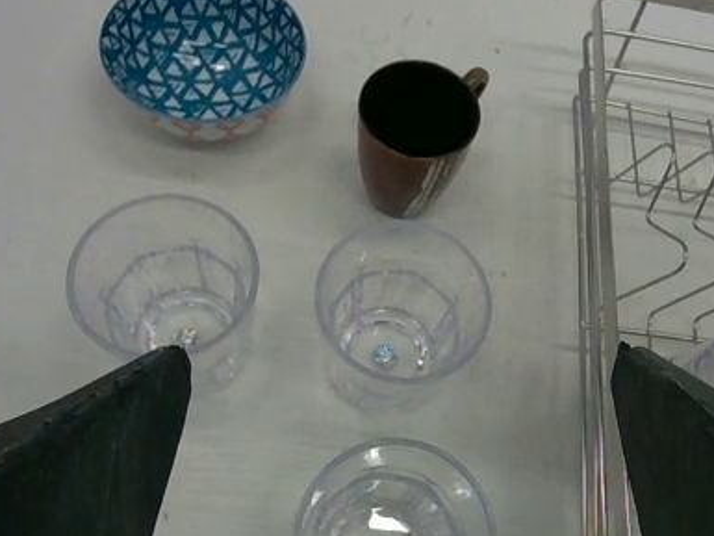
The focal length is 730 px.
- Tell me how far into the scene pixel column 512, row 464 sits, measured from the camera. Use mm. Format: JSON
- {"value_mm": 394}
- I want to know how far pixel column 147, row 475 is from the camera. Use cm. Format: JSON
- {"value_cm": 13.0}
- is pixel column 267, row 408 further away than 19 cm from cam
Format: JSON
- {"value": true}
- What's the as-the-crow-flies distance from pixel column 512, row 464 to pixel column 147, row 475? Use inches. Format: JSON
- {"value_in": 11.8}
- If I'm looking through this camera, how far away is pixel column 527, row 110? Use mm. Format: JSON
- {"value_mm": 505}
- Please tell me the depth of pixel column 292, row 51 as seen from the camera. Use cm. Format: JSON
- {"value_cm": 45.4}
